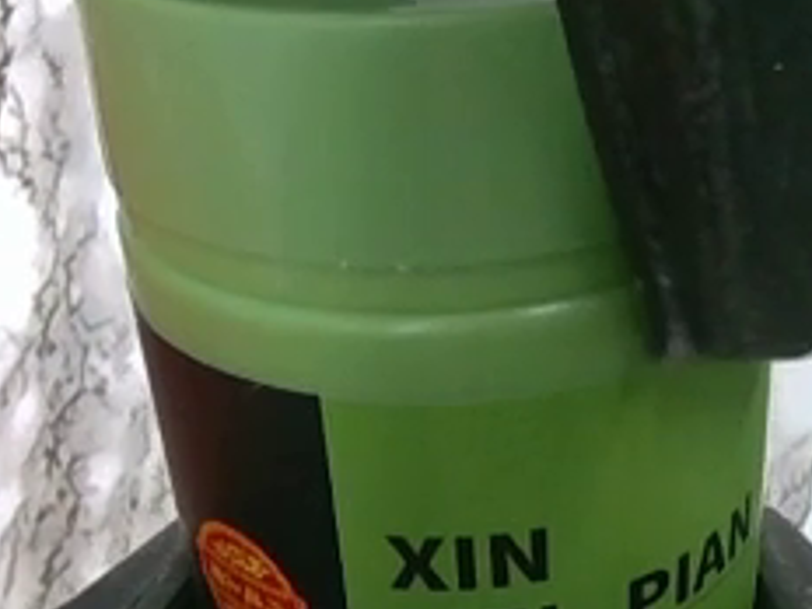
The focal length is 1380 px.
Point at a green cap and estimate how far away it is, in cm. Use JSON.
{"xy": [351, 166], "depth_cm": 7.8}
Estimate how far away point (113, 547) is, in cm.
32.1
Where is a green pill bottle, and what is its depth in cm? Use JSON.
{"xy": [477, 523], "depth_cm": 9.1}
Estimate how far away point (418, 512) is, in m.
0.090
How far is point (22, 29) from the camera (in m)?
0.359
